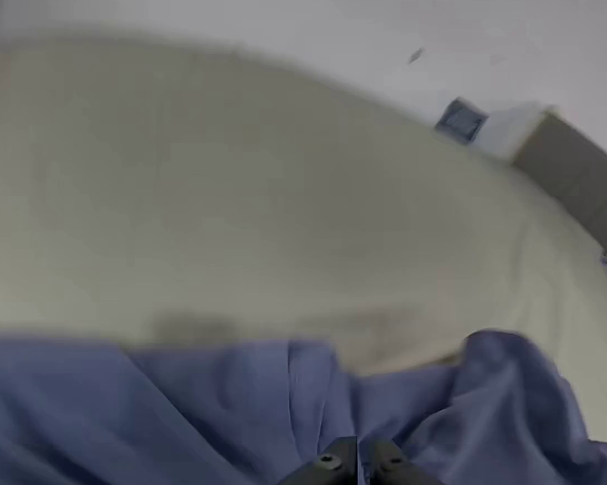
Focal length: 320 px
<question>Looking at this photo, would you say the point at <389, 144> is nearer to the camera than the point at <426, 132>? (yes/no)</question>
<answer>yes</answer>
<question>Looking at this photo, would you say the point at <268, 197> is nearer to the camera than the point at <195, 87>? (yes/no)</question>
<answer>yes</answer>
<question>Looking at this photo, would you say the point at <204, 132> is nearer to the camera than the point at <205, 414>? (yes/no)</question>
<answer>no</answer>
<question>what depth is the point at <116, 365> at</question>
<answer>0.134 m</answer>
